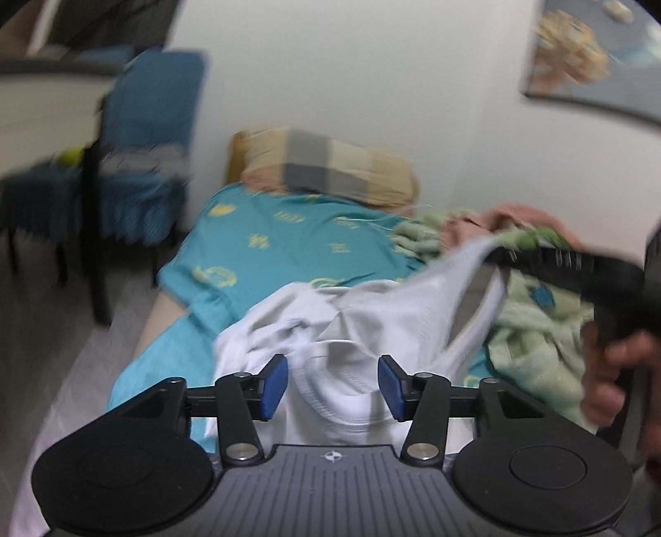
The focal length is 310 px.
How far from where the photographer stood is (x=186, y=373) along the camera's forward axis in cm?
30.7

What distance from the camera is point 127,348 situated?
766mm

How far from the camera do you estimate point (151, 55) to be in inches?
34.41

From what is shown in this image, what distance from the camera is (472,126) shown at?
4.404 ft

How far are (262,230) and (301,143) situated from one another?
22.34 inches

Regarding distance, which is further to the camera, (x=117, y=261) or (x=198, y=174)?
(x=198, y=174)

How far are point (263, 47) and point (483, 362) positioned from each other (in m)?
1.406

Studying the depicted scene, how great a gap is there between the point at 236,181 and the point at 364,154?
532 millimetres

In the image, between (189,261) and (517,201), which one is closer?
(189,261)

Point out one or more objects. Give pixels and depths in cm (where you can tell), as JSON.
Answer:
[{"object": "white garment", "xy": [364, 314]}, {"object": "blue chair", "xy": [145, 136], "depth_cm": 103.1}, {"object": "teal bed sheet", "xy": [273, 244], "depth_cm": 67.7}, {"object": "pale green blanket", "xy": [537, 326], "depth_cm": 46.8}, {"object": "checked pillow", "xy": [331, 165], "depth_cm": 110.4}]

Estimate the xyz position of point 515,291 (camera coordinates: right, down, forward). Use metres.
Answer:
(0.348, 0.013, 0.515)

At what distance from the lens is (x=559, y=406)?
0.384m

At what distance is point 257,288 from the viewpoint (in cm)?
50.7

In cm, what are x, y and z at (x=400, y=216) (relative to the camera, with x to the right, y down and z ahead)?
(25.6, -26.2, 113.8)

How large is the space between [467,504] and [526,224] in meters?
0.790

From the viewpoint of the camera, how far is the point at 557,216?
0.884 m

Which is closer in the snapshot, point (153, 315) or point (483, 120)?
point (153, 315)

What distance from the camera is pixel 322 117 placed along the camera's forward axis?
1226 mm
